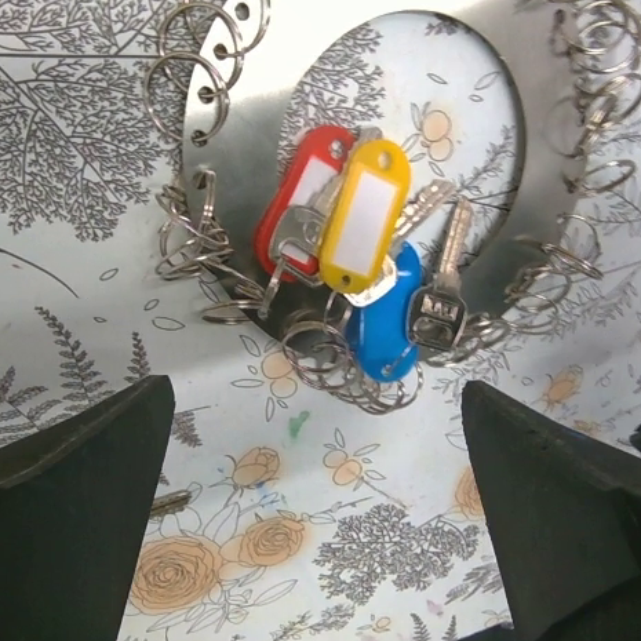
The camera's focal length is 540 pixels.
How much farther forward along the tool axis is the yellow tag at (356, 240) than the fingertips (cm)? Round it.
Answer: 5
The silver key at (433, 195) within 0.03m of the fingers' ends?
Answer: no
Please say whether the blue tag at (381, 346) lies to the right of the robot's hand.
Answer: yes
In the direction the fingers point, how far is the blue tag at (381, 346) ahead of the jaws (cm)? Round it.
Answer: 3
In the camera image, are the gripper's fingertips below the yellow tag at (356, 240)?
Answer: yes
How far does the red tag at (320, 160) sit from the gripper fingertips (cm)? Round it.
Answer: 7
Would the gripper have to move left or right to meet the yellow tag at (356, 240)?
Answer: right
